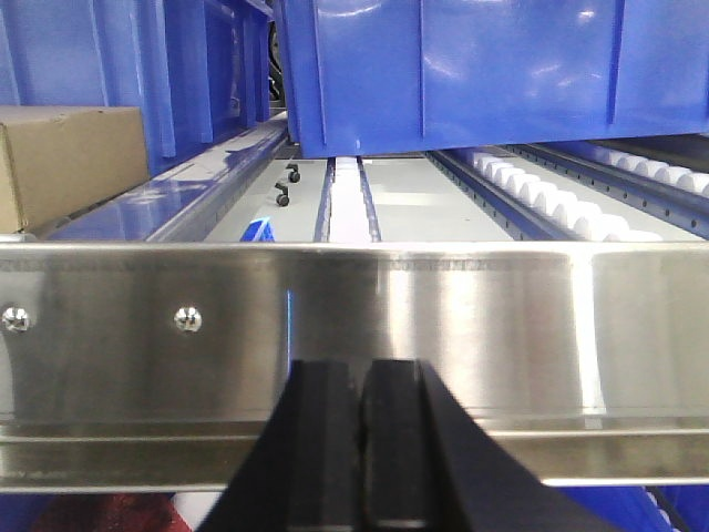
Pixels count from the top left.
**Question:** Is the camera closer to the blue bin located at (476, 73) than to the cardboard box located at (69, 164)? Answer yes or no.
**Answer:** No.

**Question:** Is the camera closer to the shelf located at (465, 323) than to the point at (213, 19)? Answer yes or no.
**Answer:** Yes.

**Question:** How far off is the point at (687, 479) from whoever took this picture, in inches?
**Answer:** Around 8.2 inches.

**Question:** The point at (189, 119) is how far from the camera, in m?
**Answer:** Around 0.505 metres.

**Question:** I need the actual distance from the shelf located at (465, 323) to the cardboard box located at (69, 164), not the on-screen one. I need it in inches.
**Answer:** Around 8.6 inches.

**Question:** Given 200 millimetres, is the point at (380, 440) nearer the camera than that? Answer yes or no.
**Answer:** Yes.

